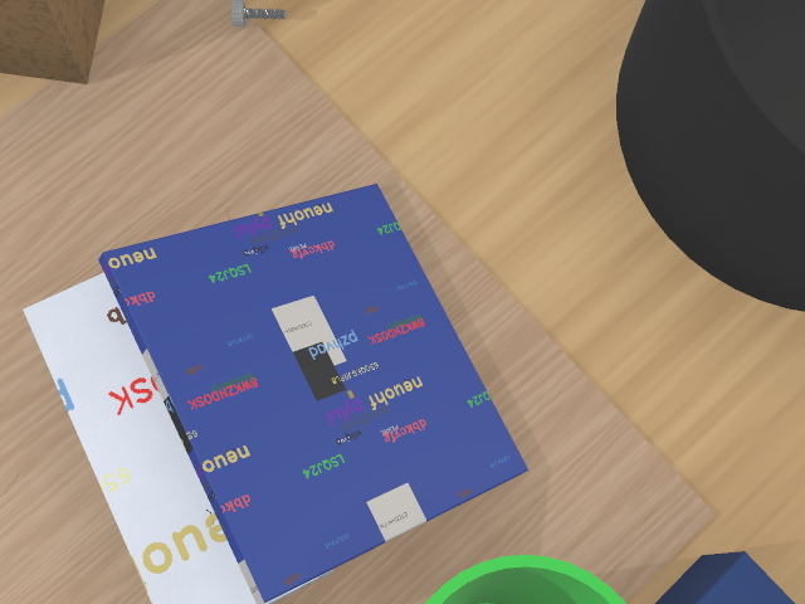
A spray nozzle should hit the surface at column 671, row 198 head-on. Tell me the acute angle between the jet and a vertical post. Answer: 87 degrees
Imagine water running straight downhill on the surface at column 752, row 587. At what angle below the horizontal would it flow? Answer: 0 degrees
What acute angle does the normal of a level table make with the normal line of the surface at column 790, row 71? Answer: 0 degrees
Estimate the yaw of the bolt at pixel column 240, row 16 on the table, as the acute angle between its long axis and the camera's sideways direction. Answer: 0 degrees
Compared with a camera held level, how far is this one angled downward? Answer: 75 degrees
